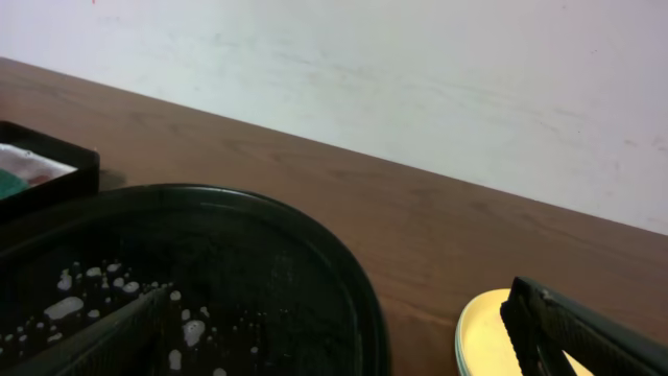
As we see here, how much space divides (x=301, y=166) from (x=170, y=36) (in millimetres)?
365

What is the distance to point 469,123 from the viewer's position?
21.61 inches

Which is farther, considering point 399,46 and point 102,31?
point 102,31

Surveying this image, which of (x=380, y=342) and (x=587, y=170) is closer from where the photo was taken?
(x=380, y=342)

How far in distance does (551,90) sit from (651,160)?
0.601 ft

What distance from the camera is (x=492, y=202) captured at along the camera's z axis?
1.778 ft

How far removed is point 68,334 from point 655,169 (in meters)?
0.738

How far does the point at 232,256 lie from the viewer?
34.0 centimetres

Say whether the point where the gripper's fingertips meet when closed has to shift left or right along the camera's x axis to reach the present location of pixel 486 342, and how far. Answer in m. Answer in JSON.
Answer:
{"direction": "right", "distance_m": 0.138}

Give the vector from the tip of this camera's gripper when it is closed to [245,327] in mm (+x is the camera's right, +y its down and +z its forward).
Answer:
(-69, 79, 178)

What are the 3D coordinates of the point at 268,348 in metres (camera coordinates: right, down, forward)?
(-0.048, 0.125, 0.260)

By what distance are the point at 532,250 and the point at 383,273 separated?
0.738ft

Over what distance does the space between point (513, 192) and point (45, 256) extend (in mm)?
634

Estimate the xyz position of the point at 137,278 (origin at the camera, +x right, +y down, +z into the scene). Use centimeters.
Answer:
(-17.1, 8.1, 29.7)

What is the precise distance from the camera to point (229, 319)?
0.277m

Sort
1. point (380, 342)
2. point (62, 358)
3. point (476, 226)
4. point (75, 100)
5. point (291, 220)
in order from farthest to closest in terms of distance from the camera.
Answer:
point (75, 100)
point (476, 226)
point (291, 220)
point (380, 342)
point (62, 358)

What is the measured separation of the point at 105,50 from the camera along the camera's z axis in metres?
0.681

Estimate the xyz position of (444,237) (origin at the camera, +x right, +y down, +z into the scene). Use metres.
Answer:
(0.145, 0.065, 0.433)

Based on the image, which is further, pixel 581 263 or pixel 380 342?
pixel 581 263

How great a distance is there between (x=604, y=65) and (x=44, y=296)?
691 millimetres

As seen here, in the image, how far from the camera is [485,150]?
56.0 centimetres

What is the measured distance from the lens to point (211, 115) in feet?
2.190

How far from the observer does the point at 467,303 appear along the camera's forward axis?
34.0 cm

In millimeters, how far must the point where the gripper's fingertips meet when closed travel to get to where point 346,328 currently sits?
210

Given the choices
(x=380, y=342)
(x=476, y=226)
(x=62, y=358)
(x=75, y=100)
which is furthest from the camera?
(x=75, y=100)

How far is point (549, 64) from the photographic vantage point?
0.484 metres

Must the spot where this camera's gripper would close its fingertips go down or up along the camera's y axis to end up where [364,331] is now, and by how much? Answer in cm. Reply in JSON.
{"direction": "down", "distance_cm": 8.6}
